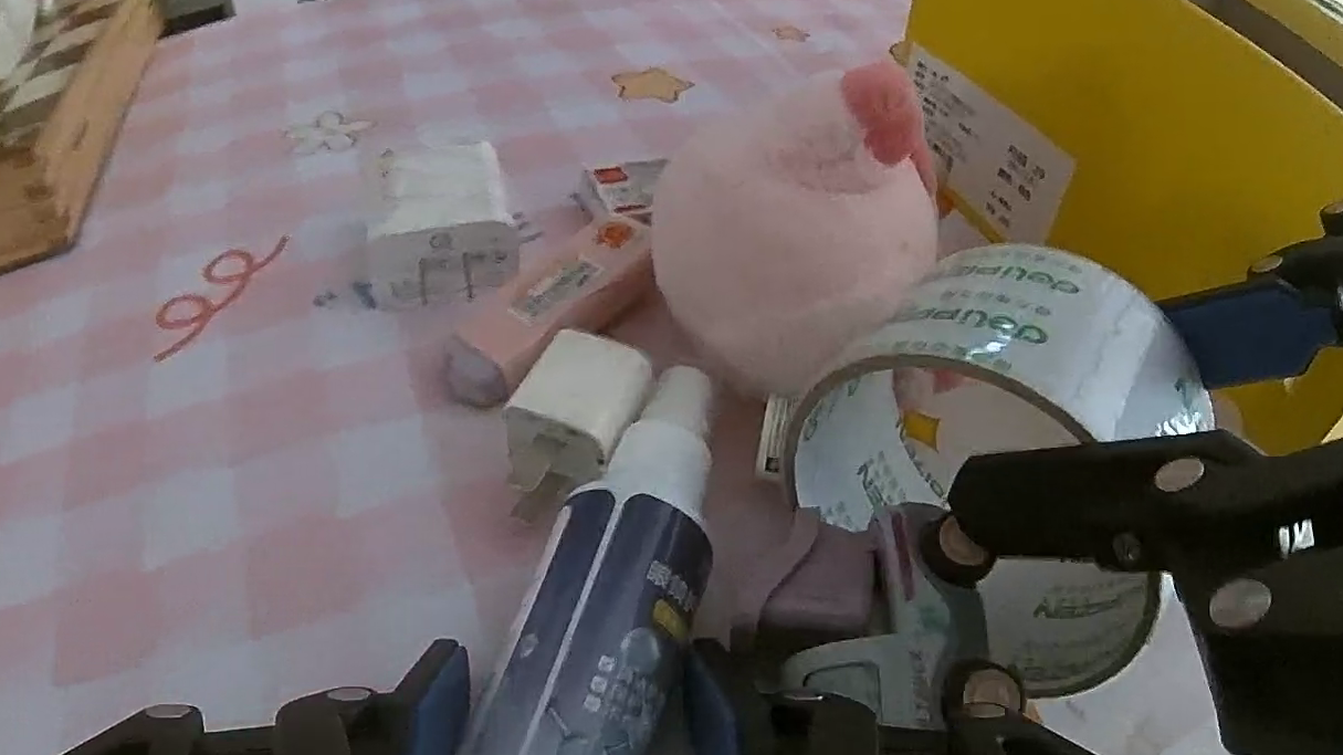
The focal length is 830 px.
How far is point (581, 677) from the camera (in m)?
0.13
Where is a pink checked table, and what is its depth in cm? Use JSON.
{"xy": [27, 470], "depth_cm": 20.4}
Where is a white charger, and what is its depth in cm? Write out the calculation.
Pixel: (442, 239)
Edges: (367, 234), (512, 215)
Apparent size = sqrt((512 - 367)**2 + (234 - 215)**2) = 146 px
Physical size ~ 4.2 cm
Distance = focal length * physical size / apparent size = 830 * 4.2 / 146 = 23.9 cm
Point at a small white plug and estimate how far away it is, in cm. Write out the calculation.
Pixel: (574, 404)
Edges: (519, 487), (616, 341)
Apparent size = sqrt((616 - 519)**2 + (487 - 341)**2) = 175 px
Physical size ~ 4.1 cm
Distance = focal length * physical size / apparent size = 830 * 4.1 / 175 = 19.4 cm
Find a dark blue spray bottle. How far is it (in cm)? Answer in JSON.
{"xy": [604, 646], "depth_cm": 13.7}
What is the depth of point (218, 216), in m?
0.28
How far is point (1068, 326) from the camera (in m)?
0.12
